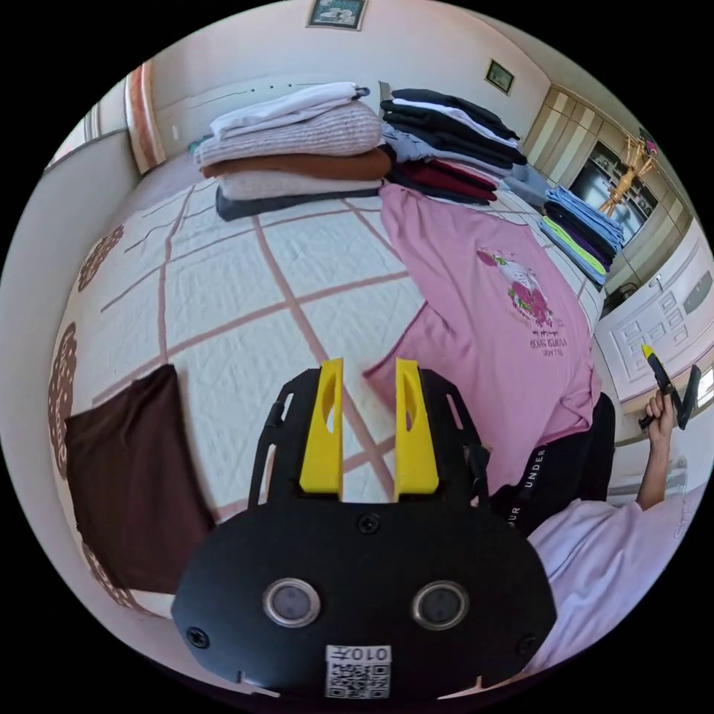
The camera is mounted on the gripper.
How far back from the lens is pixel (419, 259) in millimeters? roughly 329mm
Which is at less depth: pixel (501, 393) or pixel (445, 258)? pixel (501, 393)
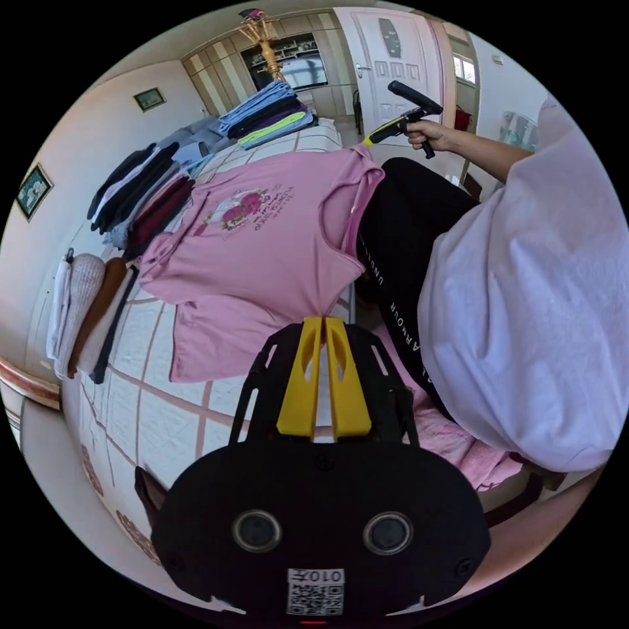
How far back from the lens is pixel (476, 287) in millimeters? roughly 152mm
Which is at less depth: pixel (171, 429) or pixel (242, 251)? pixel (171, 429)
